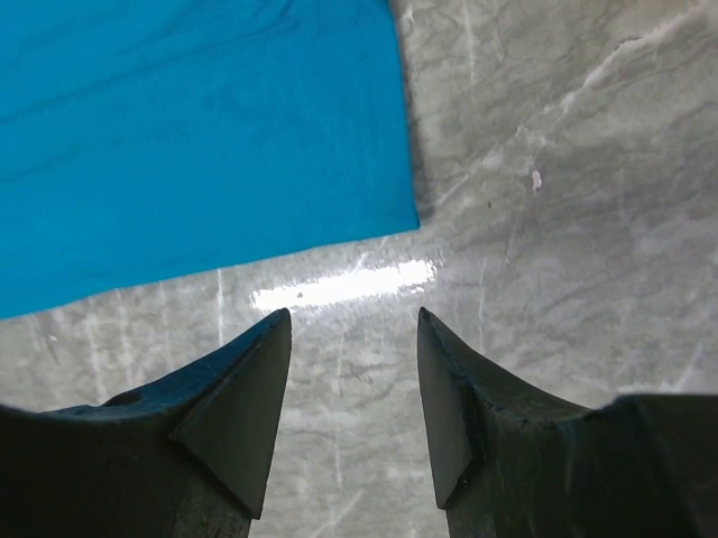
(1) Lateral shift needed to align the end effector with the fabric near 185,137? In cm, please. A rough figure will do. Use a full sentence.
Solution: Seen from the wrist camera, the fabric near 185,137 is offset from the fingertips by 9 cm to the left.
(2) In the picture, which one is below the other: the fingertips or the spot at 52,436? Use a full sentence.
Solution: The spot at 52,436 appears below the fingertips in the picture.
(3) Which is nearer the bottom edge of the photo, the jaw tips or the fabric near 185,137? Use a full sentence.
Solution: The jaw tips are nearer the bottom of the photo than the fabric near 185,137.
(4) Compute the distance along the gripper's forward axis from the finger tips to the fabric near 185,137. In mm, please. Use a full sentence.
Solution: The remaining forward travel before the fingers are even with the fabric near 185,137 is 109 mm.
